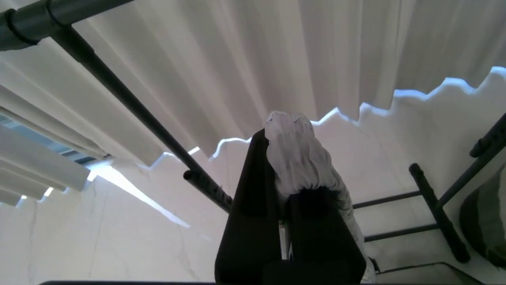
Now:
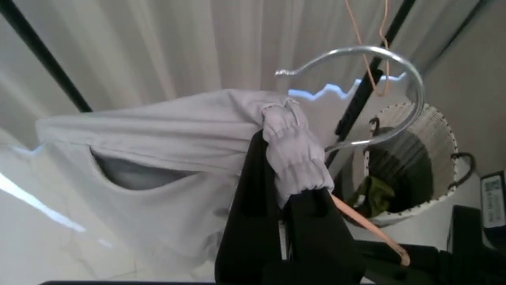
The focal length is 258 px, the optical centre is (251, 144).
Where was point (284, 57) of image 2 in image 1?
[388, 60]
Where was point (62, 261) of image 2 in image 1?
[176, 268]
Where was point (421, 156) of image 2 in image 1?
out of view
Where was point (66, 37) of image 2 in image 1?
[168, 70]
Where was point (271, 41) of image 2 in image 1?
[372, 41]
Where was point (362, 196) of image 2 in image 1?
out of view
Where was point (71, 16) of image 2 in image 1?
[172, 51]
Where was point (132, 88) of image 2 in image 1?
[226, 107]
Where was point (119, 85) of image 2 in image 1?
[214, 105]
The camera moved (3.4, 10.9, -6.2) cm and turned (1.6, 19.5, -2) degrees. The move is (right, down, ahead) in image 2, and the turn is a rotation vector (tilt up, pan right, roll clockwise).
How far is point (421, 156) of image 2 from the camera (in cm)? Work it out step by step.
In image 1: out of view, so can't triangulate
Depth by eye ~ 107.2 cm
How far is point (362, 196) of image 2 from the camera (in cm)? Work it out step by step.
In image 1: out of view, so can't triangulate
Depth by eye ~ 78.5 cm
